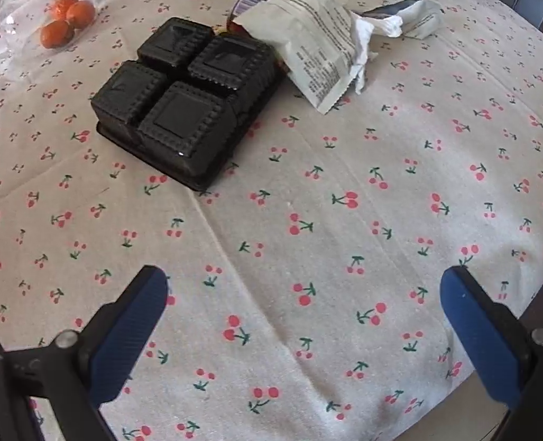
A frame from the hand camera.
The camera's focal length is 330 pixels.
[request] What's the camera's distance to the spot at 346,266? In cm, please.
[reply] ~18.7 cm
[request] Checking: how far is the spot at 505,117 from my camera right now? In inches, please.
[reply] ~8.8 in
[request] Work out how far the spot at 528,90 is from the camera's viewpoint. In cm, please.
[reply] ~24.4 cm
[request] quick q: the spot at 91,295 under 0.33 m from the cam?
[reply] yes
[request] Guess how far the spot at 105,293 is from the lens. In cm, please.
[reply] ~17.9 cm
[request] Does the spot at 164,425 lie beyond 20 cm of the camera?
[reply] no
